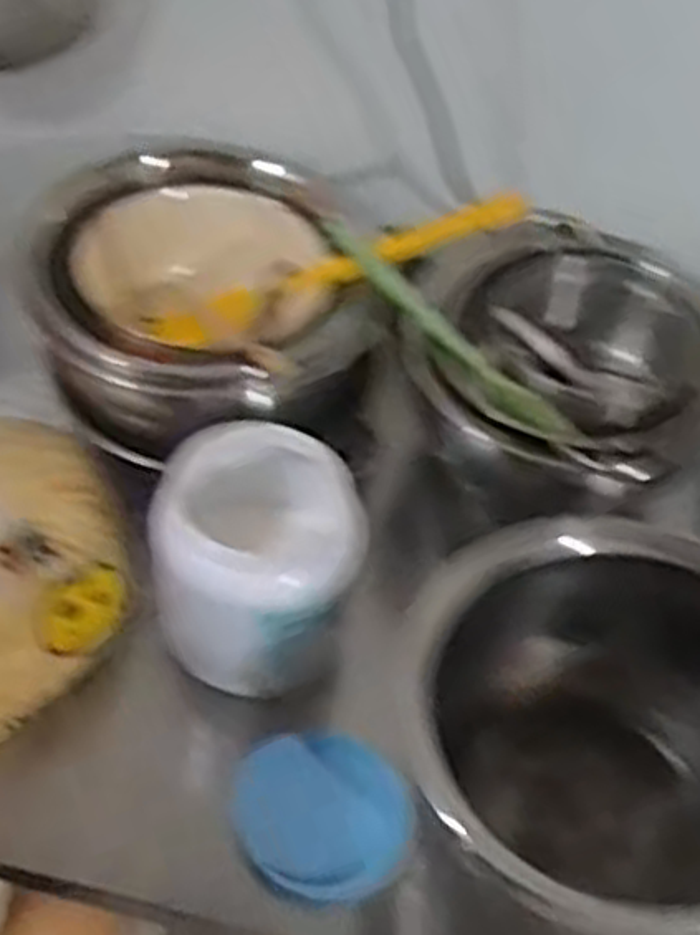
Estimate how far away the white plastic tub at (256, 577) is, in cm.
85.4
